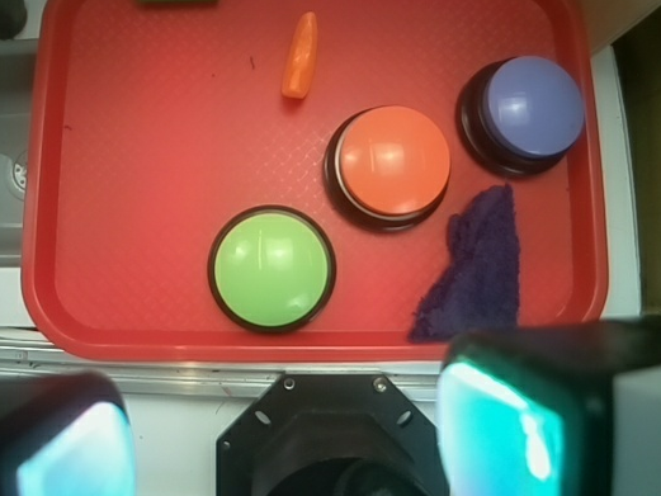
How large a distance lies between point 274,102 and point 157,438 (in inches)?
9.82

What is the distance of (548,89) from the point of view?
28.7cm

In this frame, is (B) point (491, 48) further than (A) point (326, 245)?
Yes

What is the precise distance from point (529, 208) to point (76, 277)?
32.8cm

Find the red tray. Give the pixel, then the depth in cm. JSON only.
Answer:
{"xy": [133, 192], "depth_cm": 28.3}

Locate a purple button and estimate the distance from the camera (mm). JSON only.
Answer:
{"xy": [527, 110], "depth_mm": 284}

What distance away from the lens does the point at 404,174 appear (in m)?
0.27

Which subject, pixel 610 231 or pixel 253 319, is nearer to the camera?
pixel 253 319

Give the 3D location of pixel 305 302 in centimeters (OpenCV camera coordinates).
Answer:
(-1.5, 3.4, 25.8)

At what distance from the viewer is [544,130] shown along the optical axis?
284mm

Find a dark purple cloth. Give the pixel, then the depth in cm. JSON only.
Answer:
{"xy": [473, 265], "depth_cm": 28.4}

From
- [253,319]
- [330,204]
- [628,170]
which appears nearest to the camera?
[253,319]

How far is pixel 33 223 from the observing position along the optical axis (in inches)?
10.33

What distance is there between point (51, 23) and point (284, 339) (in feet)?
0.94

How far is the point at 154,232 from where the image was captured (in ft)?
0.93

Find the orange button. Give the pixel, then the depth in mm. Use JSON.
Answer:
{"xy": [392, 163], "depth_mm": 269}

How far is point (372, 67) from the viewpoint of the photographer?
12.15 inches

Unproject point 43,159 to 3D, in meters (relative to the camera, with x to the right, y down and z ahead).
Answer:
(-0.199, -0.062, 0.269)

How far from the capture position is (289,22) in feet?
1.00

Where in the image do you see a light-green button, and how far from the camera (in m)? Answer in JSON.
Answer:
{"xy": [270, 268], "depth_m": 0.255}

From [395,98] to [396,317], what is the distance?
0.519 ft

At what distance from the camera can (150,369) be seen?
27.3cm
